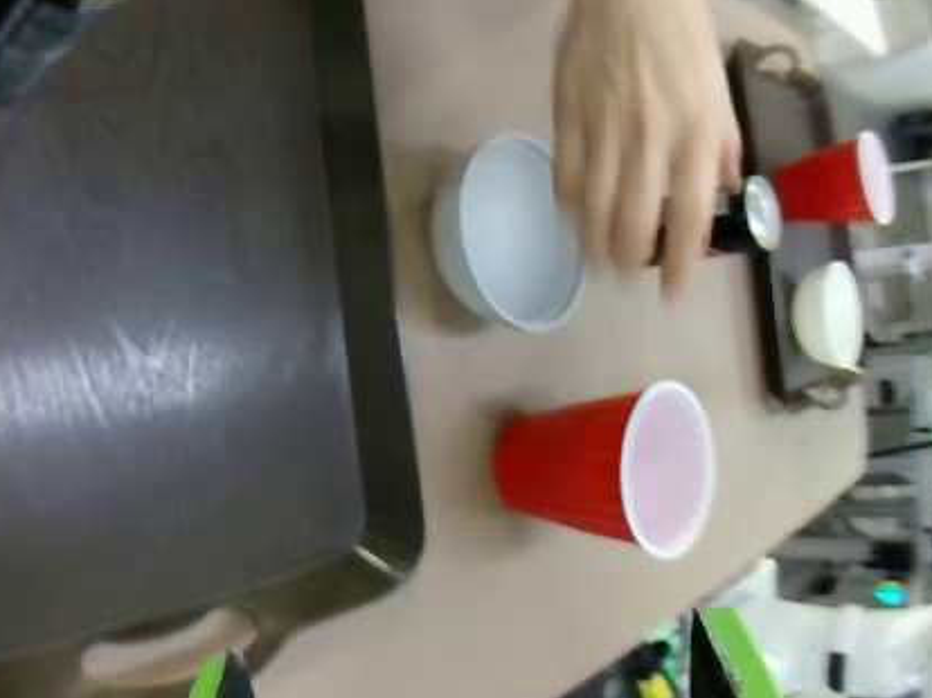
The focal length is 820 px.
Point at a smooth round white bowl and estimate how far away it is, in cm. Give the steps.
Location: (503, 242)
Endpoints: (477, 151), (531, 330)
Apparent size = √((531 − 477)² + (330 − 151)²) = 187 px
True size ≈ 10.8 cm
Distance = focal length × true size ÷ apparent size = 820 × 10.8 ÷ 187 = 47.4 cm
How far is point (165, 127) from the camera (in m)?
0.359
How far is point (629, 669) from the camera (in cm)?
81.8
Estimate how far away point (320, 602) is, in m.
0.383
